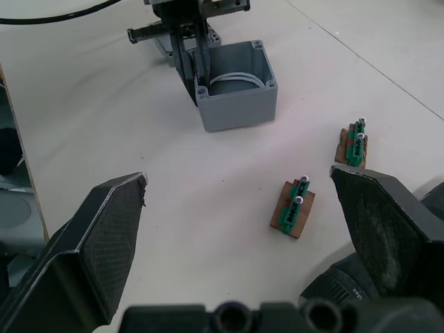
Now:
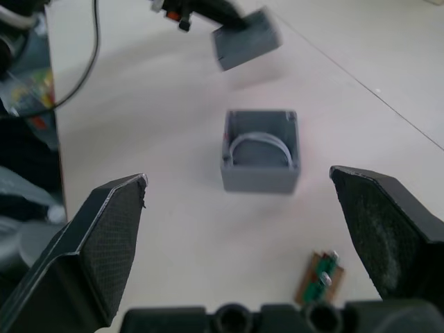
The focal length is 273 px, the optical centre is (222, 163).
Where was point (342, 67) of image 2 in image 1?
[302, 13]
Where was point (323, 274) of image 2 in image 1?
[296, 197]
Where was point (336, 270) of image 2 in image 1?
[308, 194]
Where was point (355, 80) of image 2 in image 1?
[315, 24]
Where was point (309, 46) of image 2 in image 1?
out of view
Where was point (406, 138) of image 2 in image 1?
[364, 75]
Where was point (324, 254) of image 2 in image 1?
[296, 181]
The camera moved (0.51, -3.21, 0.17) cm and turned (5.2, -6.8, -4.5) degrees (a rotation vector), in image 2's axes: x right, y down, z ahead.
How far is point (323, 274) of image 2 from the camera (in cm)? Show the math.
Match in image 1: (296, 197)
Lens distortion: small
With the camera's turn undone = (296, 197) rotated by (-5.2, 6.8, 4.5) degrees = (330, 232)
Shift in y = 232 - 274 = -42 px
Pixels from centre = 232 - 163 = 69 px
Depth = (focal length · move down - pixels from centre · move ahead) / shift = (273 · (-3.21) - 69 · 0.17) / (-42) = (-876.33 - 11.73) / (-42) = -888.06 / (-42) = 21.1 cm
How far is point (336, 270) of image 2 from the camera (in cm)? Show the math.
Match in image 1: (308, 194)
Lens distortion: small
With the camera's turn undone = (308, 194) rotated by (-5.2, 6.8, 4.5) degrees = (343, 230)
Shift in y = 230 - 270 = -40 px
Pixels from centre = 230 - 163 = 67 px
Depth = (focal length · move down - pixels from centre · move ahead) / shift = (273 · (-3.21) - 67 · 0.17) / (-40) = (-876.33 - 11.39) / (-40) = -887.72 / (-40) = 22.2 cm
